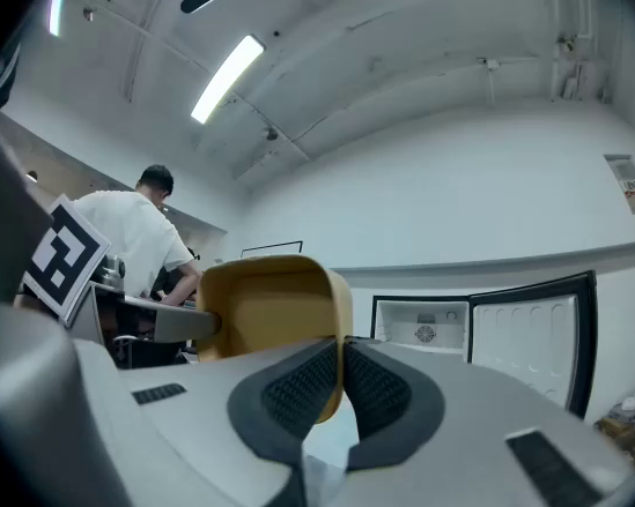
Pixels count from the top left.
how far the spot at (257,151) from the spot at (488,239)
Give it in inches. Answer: 122.0 inches
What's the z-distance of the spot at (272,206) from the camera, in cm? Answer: 259.7 centimeters
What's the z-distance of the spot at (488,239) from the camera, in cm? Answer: 80.6 centimeters
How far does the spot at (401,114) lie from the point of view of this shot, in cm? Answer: 141.8 centimeters
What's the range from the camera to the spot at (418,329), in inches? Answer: 29.3 inches
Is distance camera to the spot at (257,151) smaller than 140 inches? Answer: Yep
